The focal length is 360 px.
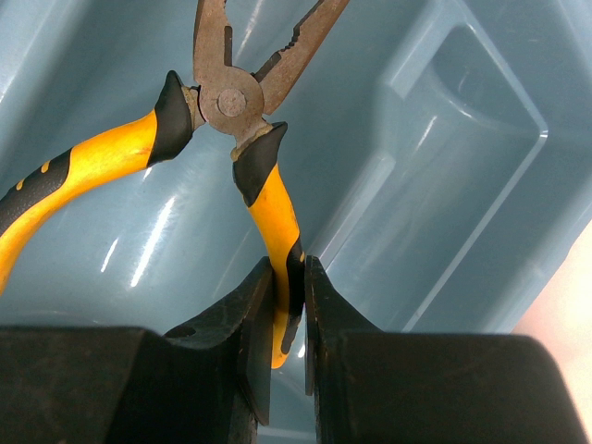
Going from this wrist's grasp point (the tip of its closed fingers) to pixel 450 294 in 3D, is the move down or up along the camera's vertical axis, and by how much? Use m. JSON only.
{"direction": "down", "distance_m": 0.029}

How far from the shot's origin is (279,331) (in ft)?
0.438

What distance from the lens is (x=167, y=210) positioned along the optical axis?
0.186 m

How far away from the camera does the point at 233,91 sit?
0.331ft

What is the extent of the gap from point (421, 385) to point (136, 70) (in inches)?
6.51

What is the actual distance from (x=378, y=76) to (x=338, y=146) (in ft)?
0.122

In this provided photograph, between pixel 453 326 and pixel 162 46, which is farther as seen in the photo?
pixel 453 326

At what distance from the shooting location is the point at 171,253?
194 mm

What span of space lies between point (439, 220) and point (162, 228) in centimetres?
17.8

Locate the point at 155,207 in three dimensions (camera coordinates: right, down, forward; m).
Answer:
(-0.075, -0.006, 0.183)

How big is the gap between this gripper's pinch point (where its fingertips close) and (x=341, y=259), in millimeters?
101

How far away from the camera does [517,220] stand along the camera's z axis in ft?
0.714

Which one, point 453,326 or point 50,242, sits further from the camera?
point 453,326

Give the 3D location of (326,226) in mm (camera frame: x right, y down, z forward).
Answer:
(10, 3, 157)

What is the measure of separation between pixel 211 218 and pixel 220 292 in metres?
0.042

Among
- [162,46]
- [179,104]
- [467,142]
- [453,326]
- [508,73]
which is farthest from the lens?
[467,142]

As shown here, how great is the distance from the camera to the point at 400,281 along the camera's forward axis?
0.252 metres

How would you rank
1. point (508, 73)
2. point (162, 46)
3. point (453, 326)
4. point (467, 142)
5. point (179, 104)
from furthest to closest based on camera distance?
point (467, 142), point (453, 326), point (508, 73), point (162, 46), point (179, 104)

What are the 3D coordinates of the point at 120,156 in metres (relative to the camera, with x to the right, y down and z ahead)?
(-0.051, -0.017, 0.100)

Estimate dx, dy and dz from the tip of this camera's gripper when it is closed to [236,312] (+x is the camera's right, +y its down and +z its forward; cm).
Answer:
(-1.1, 0.3, -6.1)

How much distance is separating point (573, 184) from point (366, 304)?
0.146 m

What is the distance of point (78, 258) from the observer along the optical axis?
174mm

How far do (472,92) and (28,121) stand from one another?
0.216 meters

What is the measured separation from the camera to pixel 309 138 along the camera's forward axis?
0.609 ft

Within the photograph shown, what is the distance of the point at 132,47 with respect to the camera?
0.476 ft

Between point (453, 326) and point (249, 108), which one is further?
point (453, 326)

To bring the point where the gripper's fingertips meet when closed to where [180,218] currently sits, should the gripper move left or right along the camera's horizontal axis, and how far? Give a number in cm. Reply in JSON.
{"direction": "left", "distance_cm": 5.9}
